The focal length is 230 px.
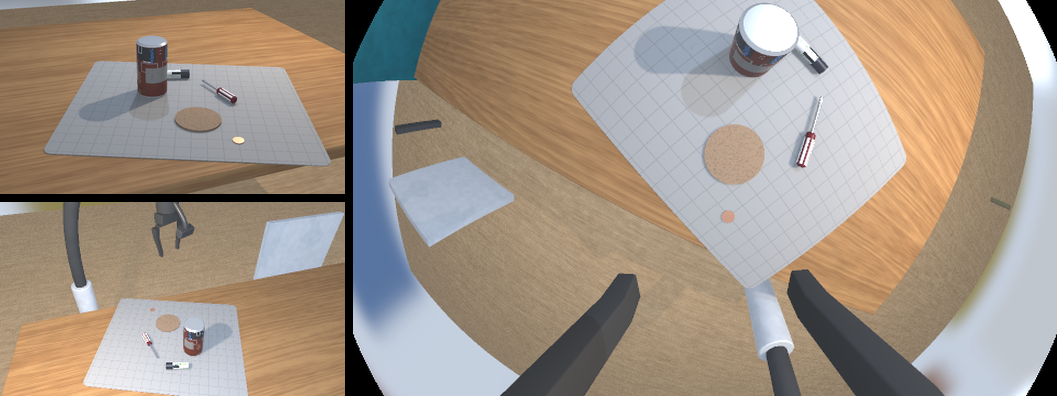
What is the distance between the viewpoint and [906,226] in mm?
389

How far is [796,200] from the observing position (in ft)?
1.22

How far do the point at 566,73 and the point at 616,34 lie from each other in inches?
4.24

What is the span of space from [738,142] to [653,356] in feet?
6.80

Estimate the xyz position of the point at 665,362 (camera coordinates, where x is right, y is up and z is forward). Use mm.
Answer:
(-363, -1486, 1740)

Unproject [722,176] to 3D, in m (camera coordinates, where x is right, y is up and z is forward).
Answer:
(0.026, 0.033, 0.357)

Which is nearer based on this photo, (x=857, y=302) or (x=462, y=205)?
(x=857, y=302)

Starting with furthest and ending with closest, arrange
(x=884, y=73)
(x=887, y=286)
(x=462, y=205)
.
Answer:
(x=462, y=205) > (x=887, y=286) > (x=884, y=73)

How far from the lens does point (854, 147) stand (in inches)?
13.50

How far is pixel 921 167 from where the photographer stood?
1.145 ft

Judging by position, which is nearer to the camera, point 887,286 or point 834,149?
point 834,149

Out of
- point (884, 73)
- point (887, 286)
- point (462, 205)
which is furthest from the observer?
point (462, 205)

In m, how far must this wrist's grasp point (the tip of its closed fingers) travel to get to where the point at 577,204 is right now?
1.45

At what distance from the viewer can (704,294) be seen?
4.859 ft

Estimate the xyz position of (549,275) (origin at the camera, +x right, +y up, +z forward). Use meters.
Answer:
(-1.210, -0.603, 1.478)

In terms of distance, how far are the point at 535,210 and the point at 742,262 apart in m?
1.53

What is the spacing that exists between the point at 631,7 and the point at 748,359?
2.31 m

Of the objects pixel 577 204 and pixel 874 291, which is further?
pixel 577 204

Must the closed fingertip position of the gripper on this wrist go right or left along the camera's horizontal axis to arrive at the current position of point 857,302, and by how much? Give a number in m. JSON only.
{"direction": "right", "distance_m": 0.365}

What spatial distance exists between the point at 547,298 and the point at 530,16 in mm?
2035

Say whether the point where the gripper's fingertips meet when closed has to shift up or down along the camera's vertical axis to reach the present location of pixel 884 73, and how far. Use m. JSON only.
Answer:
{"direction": "up", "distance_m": 0.267}

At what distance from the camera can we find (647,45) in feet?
0.99

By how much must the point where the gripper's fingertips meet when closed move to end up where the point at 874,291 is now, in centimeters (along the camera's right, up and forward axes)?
(41.1, -19.4, 34.9)

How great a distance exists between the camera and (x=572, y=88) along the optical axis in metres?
0.32

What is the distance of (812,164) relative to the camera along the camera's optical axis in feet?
1.16

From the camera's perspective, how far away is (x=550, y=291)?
5.021 ft

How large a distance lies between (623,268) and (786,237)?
1300 millimetres
